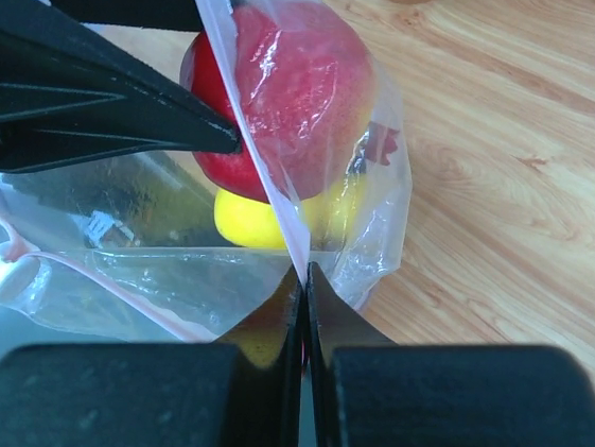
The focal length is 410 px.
Comparing the point at (1, 36) with the point at (278, 14), the nearer to the camera is the point at (1, 36).
The point at (307, 154) is at a depth of 5.2 in.
From the camera's viewpoint, the farther of the point at (311, 296) and the point at (298, 170) is the point at (298, 170).
